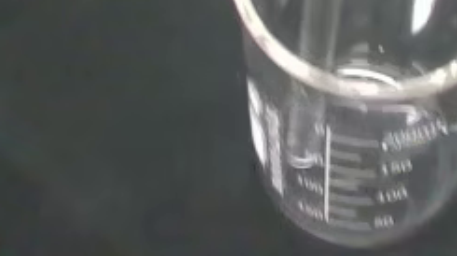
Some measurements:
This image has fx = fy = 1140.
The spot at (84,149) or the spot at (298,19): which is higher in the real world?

the spot at (298,19)

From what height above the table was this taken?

about 31.7 centimetres

